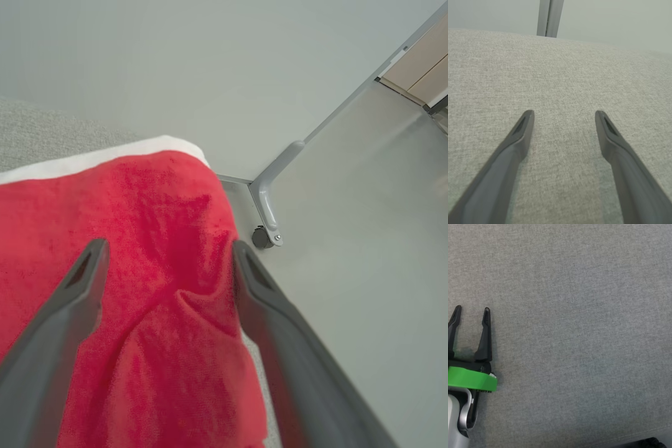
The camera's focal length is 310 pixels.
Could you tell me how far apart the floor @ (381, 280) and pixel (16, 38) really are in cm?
Around 129.0 centimetres.
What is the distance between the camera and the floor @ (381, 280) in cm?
Around 123.4 centimetres.
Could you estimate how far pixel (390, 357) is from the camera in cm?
Around 101.1 centimetres.
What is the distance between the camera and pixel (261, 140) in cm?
Around 74.3 centimetres.
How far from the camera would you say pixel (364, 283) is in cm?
Around 115.7 centimetres.
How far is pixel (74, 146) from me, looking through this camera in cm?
Around 22.7 centimetres.
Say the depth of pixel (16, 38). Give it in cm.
Around 38.7 centimetres.
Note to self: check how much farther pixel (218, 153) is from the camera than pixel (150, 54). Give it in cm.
Around 25.5 centimetres.
